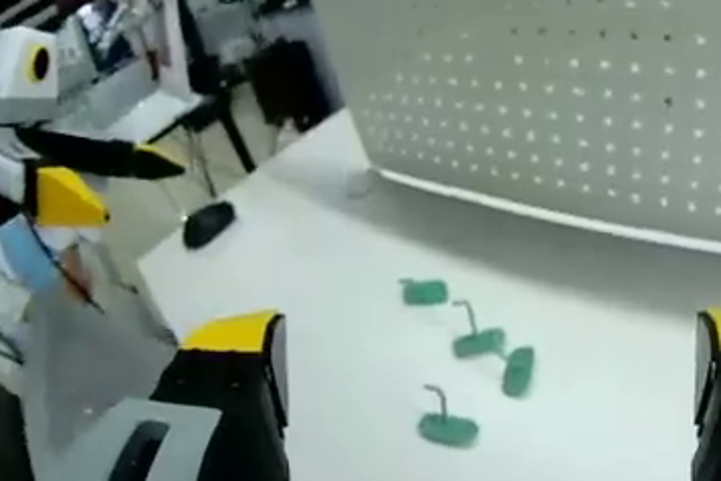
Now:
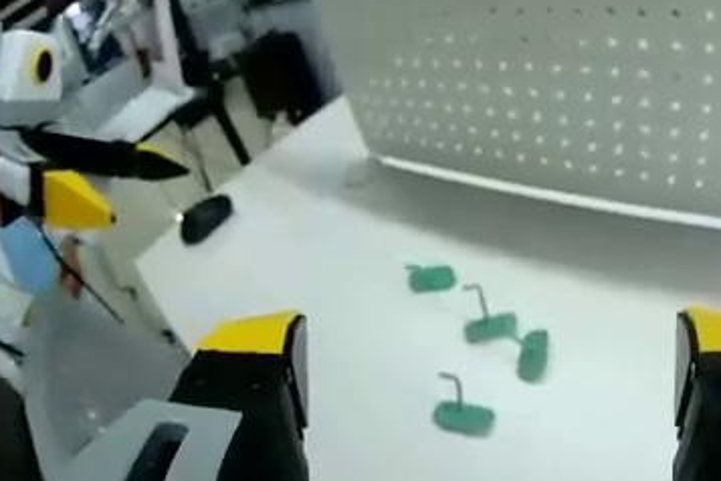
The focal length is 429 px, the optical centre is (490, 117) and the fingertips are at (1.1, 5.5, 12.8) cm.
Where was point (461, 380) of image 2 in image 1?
[446, 393]
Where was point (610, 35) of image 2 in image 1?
[603, 57]
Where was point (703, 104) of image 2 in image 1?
[696, 127]
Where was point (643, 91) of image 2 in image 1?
[635, 114]
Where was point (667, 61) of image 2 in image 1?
[659, 85]
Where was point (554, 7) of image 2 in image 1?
[548, 28]
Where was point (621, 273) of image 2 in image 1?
[611, 294]
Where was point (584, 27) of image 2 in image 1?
[578, 48]
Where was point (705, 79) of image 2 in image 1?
[698, 103]
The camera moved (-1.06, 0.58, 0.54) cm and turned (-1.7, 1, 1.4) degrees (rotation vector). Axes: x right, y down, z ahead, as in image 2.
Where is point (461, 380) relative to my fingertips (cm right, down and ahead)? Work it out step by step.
In image 1: (446, 393)
Lens distortion: too large to triangulate
Estimated depth ≈ 28.4 cm
Right of the camera ≈ -2.2 cm
Down from the camera ≈ 20.2 cm
From the fingertips = (right, down, depth) − fingertips = (-2.2, 20.2, 28.4) − (1.1, 5.5, 12.8) = (-3.3, 14.7, 15.6) cm
Between the fingers? no
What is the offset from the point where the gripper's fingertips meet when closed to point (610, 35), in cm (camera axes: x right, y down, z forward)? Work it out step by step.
In image 1: (603, 57)
Lens distortion: too large to triangulate
Estimated depth ≈ 32.0 cm
Right of the camera ≈ 9.3 cm
Down from the camera ≈ -6.4 cm
From the fingertips = (right, down, depth) − fingertips = (9.3, -6.4, 32.0) − (1.1, 5.5, 12.8) = (8.2, -11.9, 19.2) cm
Between the fingers? no
